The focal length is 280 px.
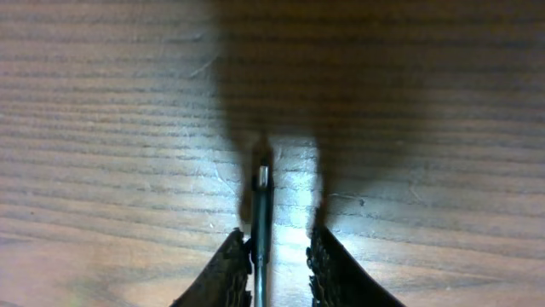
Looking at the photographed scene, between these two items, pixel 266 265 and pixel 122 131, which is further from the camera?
pixel 266 265

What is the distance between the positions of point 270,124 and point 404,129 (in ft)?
0.115

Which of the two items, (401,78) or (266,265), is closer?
(401,78)

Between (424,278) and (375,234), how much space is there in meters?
0.030

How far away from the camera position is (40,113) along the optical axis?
0.275ft

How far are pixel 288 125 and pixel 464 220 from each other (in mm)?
62

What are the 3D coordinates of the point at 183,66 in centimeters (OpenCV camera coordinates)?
(-2.2, -2.2, 7.0)

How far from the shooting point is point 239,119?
76mm

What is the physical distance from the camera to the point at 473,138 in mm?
69

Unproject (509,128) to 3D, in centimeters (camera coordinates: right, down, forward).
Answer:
(5.8, -0.6, 6.6)

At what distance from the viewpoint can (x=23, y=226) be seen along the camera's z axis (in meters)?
0.117

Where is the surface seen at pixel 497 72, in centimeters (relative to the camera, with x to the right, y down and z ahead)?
(5.0, -1.8, 6.0)

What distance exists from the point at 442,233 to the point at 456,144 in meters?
0.033

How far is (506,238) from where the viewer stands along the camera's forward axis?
0.085 metres

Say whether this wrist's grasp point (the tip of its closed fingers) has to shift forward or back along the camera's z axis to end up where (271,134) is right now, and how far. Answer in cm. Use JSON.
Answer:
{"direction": "back", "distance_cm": 1.8}

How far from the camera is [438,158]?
0.241 ft

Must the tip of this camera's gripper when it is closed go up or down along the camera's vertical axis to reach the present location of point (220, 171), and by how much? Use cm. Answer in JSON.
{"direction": "up", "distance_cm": 2.9}

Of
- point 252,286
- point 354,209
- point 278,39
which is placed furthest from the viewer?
point 252,286

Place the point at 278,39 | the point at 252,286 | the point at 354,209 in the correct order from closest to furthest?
the point at 278,39 → the point at 354,209 → the point at 252,286

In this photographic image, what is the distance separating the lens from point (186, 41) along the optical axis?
0.066m

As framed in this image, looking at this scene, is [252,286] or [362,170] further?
[252,286]

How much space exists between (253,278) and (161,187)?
0.168 feet

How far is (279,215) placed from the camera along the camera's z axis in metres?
0.093

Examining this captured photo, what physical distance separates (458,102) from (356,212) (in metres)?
0.043

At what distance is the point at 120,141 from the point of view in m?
0.086

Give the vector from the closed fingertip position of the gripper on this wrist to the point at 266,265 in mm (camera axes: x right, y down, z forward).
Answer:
(-1, 8, 9)

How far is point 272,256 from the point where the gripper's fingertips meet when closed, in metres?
0.009
